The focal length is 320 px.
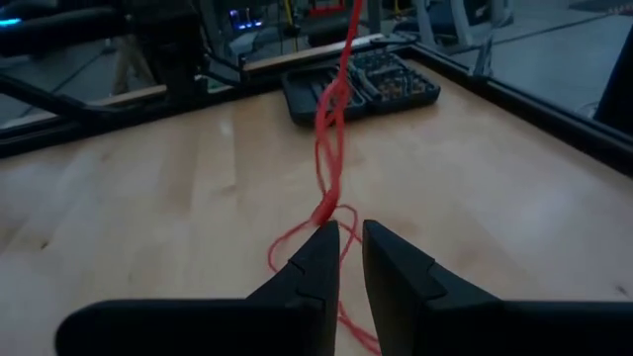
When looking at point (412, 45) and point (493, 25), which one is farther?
point (493, 25)

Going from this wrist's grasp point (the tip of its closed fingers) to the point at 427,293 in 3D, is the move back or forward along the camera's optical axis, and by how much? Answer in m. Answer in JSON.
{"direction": "back", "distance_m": 0.049}

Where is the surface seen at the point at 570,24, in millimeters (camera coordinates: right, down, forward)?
(2297, -1419, 2897)

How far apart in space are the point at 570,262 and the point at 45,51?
3.412 ft

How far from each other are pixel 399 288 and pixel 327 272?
0.016m

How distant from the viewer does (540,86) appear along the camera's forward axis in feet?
6.709

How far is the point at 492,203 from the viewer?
246 mm

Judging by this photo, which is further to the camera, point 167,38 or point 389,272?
point 167,38

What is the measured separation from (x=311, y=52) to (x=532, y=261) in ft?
1.673

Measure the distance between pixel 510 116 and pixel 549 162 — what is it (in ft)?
0.288

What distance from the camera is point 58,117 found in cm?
49.2

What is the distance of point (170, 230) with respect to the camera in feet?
0.905

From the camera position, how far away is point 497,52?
2617mm

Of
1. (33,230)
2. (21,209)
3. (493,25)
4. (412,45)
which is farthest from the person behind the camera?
(493,25)

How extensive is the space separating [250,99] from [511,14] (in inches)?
72.34

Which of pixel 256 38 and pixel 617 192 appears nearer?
pixel 617 192

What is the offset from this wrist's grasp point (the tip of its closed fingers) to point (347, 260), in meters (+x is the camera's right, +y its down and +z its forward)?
(0.010, 0.038, 0.114)

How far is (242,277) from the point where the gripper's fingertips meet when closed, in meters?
0.142

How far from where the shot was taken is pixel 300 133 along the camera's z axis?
1.252ft

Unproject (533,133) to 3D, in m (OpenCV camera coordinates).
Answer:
(0.211, -0.046, 0.312)

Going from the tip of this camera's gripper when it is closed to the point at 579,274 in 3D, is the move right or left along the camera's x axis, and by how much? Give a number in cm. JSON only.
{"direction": "right", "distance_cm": 14.5}

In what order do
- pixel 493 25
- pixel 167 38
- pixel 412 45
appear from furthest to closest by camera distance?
pixel 493 25
pixel 412 45
pixel 167 38

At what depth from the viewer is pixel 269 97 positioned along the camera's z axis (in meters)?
0.486

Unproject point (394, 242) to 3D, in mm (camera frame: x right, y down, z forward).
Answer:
(20, 17, 86)

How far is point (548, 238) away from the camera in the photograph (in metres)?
0.212

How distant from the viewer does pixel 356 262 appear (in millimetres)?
221

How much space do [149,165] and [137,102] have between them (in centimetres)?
18.5
